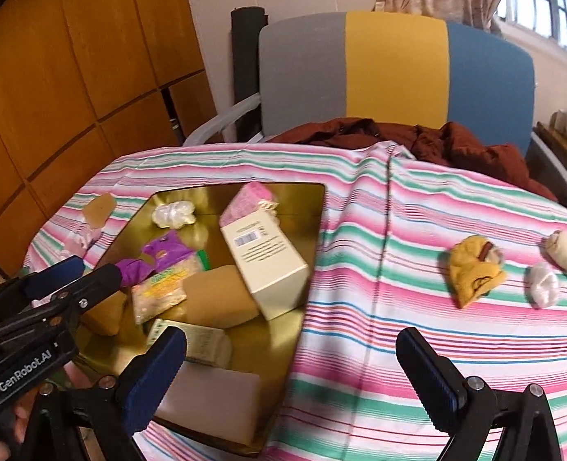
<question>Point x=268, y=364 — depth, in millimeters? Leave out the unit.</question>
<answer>206</answer>
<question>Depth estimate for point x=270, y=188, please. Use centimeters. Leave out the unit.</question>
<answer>31.7</answer>
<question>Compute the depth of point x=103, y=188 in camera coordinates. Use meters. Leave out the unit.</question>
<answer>0.614</answer>
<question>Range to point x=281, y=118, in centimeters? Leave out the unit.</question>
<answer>106.3</answer>
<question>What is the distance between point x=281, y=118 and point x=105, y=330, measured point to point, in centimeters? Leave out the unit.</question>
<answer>105.7</answer>
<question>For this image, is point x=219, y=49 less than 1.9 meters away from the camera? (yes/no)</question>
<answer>Yes.</answer>
